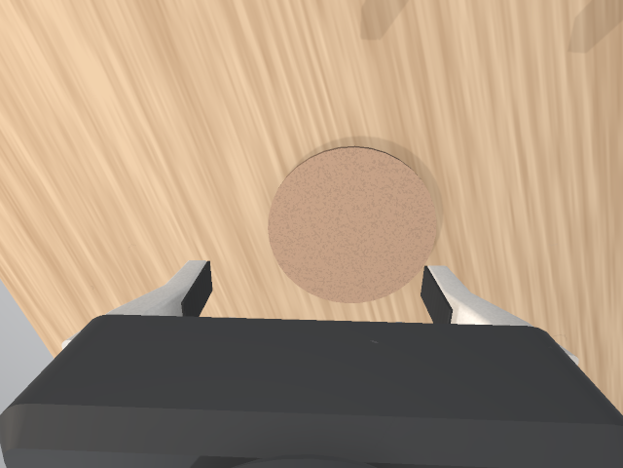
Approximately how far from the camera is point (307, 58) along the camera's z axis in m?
0.171

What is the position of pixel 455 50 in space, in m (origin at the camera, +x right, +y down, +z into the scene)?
(0.062, -0.079, 0.167)

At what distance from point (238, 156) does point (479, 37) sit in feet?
0.391

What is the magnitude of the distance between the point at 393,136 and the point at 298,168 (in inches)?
1.87

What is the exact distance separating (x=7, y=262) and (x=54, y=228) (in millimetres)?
43

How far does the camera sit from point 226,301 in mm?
224

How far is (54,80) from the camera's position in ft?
0.596

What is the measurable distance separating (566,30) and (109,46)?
0.199m

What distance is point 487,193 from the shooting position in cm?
19.0

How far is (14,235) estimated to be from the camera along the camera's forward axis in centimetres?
21.6

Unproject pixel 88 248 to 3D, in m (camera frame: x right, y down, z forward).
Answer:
(-0.128, 0.008, 0.216)

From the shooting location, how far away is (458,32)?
0.164m

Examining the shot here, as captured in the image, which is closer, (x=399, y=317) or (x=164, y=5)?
(x=164, y=5)

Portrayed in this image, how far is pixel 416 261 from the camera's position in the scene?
0.202 meters

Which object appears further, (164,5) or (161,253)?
(161,253)

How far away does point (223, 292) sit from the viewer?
221mm

